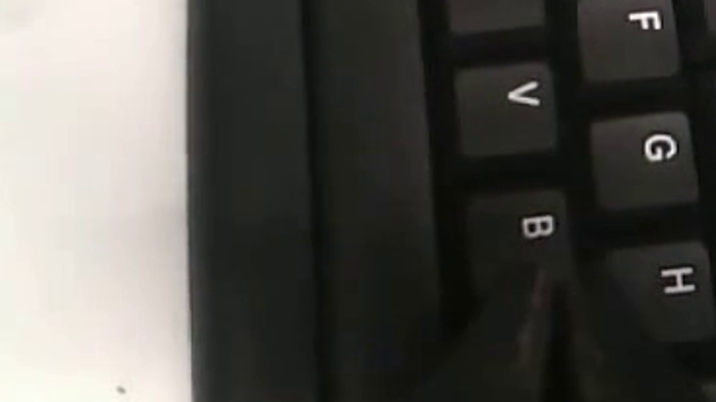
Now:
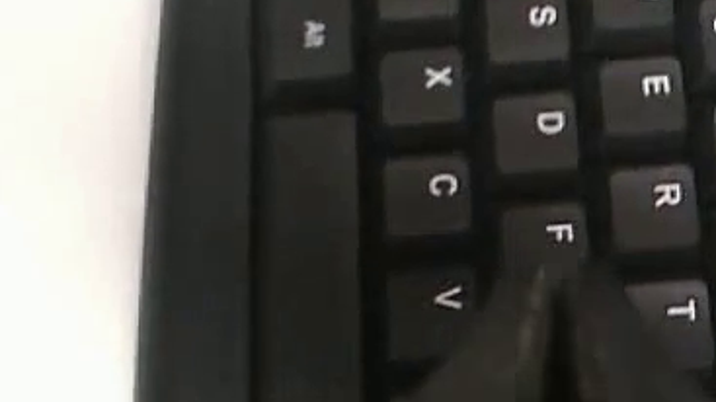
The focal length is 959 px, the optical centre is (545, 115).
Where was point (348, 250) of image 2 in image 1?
[410, 51]
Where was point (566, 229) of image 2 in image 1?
[652, 18]
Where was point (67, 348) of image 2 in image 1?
[114, 179]
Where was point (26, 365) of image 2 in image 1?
[71, 199]
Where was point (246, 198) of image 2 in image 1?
[295, 2]
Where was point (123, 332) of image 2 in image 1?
[173, 161]
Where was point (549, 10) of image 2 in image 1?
out of view
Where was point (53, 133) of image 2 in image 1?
out of view
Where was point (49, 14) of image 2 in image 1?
out of view
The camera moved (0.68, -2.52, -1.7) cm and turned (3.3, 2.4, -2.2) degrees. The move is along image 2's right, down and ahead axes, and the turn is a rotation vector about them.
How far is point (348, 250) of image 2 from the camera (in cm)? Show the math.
Same point in image 1: (410, 51)
Lens distortion: small
With the camera's turn undone = (410, 51) rotated by (-3.3, -2.4, 2.2) degrees = (371, 100)
Shift in y = 100 - 250 = -150 px
Pixels from centre = 100 - 115 = -15 px
Depth = (focal length × move down - pixels from centre × move ahead) / shift = (959 × (-2.52) - (-15) × (-1.7)) / (-150) = (-2416.68 - 25.5) / (-150) = -2442.18 / (-150) = 16.3 cm
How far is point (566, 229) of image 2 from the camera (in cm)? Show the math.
Same point in image 1: (652, 18)
Lens distortion: small
With the camera's turn undone = (652, 18) rotated by (-3.3, -2.4, 2.2) degrees = (614, 77)
Shift in y = 77 - 229 = -152 px
Pixels from centre = 77 - 115 = -38 px
Depth = (focal length × move down - pixels from centre × move ahead) / shift = (959 × (-2.52) - (-38) × (-1.7)) / (-152) = (-2416.68 - 64.6) / (-152) = -2481.28 / (-152) = 16.3 cm
